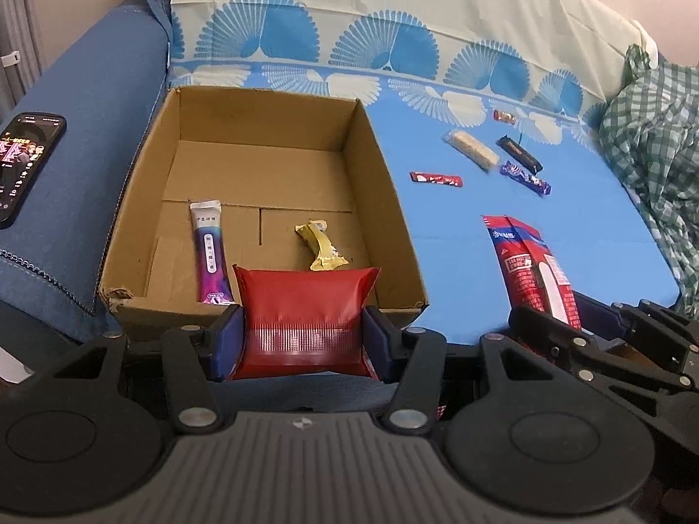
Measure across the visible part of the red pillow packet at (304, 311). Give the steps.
Physical size ≈ 4.4 cm
Endpoints: (304, 373), (305, 271)
Size in the image = √((305 - 304)² + (373 - 271)²) = 102 px
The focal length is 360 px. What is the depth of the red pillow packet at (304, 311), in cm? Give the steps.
Depth = focal length × physical size / size in the image = 360 × 4.4 / 102 = 15.5 cm
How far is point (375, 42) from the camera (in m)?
0.733
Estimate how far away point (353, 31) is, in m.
0.712
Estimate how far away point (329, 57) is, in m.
0.748
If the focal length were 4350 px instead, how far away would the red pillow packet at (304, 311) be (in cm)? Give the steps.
Depth = focal length × physical size / size in the image = 4350 × 4.4 / 102 = 187.6 cm
